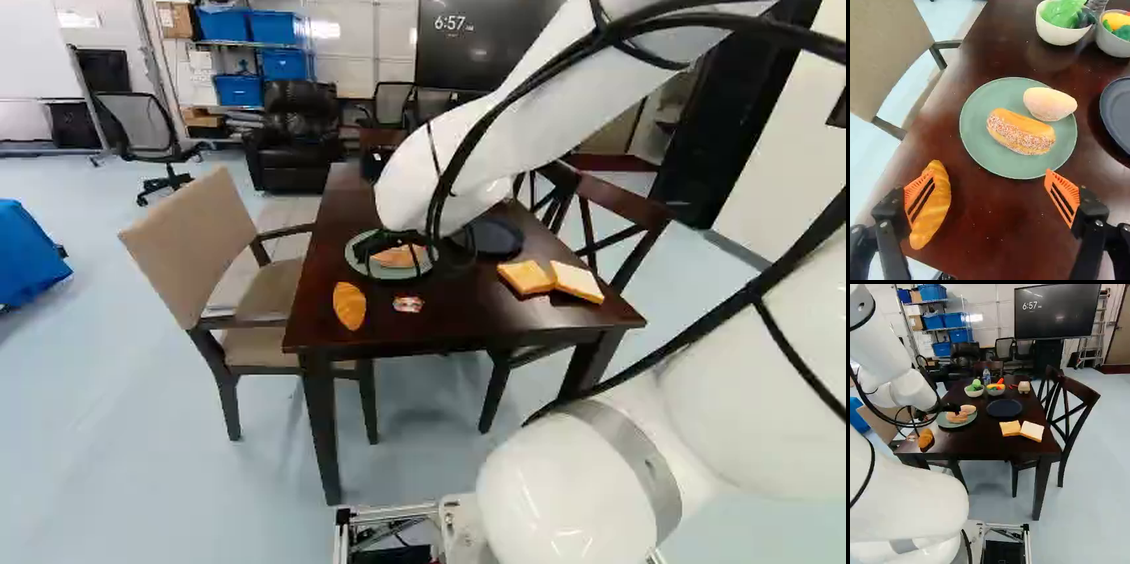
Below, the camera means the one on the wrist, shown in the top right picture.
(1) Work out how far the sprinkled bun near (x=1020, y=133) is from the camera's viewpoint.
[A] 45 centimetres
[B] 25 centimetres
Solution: B
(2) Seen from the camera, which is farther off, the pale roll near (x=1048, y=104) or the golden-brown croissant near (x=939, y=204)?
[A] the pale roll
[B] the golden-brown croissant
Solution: A
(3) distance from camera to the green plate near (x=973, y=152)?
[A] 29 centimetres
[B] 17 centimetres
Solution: A
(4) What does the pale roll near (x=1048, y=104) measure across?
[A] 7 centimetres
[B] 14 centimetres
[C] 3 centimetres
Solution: A
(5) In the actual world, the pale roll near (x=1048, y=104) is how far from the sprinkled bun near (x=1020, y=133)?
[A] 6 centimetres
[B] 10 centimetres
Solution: B
